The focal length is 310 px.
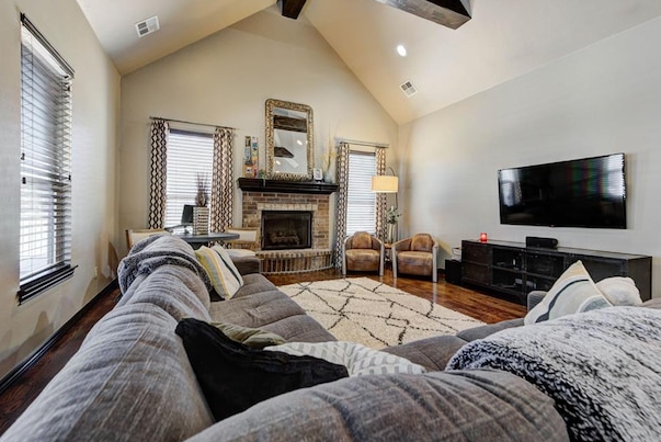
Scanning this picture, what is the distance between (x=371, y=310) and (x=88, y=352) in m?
2.87

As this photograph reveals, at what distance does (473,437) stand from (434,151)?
5.49m

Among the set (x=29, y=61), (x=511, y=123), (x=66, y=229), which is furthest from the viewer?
(x=511, y=123)

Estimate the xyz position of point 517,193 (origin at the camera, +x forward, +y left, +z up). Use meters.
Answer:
(3.94, -2.43, 0.35)

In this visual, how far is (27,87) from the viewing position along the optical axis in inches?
84.3

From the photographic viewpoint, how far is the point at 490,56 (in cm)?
398

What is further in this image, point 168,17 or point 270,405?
point 168,17

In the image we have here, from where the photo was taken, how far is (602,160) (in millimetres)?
3137

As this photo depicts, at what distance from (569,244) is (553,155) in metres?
1.06

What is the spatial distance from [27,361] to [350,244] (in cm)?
420

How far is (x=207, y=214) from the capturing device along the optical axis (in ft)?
11.8

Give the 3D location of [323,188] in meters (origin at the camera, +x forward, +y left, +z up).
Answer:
(5.41, 0.11, 0.57)

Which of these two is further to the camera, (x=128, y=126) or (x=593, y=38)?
(x=128, y=126)

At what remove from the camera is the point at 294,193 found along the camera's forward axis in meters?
5.35

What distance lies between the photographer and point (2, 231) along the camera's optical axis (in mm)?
1750

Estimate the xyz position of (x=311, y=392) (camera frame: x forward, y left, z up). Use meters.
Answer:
(0.46, 0.03, -0.25)

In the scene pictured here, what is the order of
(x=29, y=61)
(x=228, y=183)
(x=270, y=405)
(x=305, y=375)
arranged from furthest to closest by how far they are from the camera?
(x=228, y=183) > (x=29, y=61) > (x=305, y=375) > (x=270, y=405)

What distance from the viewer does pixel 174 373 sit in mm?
561

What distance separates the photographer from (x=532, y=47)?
3.60m

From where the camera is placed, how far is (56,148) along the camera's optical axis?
2571 mm

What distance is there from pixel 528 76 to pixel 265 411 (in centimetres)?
481

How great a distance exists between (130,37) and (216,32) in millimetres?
1677

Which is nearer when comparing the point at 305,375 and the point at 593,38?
the point at 305,375
